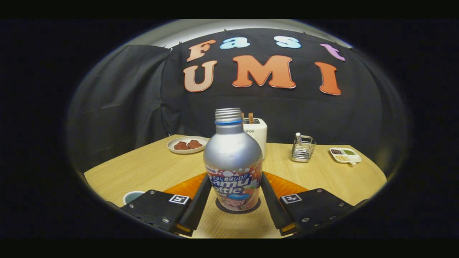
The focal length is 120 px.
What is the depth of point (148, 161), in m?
0.410
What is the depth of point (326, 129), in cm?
55.2
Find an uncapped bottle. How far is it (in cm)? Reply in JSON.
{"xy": [233, 161], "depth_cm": 10.3}
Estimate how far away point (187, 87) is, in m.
0.741
